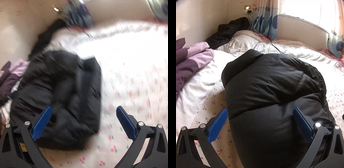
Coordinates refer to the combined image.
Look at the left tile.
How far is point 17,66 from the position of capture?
389 mm

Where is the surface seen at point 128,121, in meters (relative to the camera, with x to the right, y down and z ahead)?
(0.049, 0.041, 0.069)

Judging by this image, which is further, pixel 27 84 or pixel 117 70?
pixel 117 70

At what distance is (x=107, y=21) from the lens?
703 millimetres

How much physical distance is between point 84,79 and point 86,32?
0.754 m

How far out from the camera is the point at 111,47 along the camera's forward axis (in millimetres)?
417

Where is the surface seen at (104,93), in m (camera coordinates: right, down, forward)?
(0.064, 0.031, 0.241)

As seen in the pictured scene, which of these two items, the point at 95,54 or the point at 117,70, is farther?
the point at 95,54

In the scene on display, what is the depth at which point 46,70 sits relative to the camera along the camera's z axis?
211mm

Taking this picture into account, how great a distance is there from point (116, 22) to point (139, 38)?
0.407 m

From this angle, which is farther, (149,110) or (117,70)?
(117,70)

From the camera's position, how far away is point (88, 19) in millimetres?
703

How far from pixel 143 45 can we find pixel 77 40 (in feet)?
1.920

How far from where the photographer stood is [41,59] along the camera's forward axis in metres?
0.231

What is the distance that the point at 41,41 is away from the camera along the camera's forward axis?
69.1 centimetres

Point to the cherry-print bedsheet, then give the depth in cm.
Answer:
[142,90], 20.5 cm

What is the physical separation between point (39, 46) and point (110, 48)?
2.356 feet

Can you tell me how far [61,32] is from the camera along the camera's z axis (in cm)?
75.9
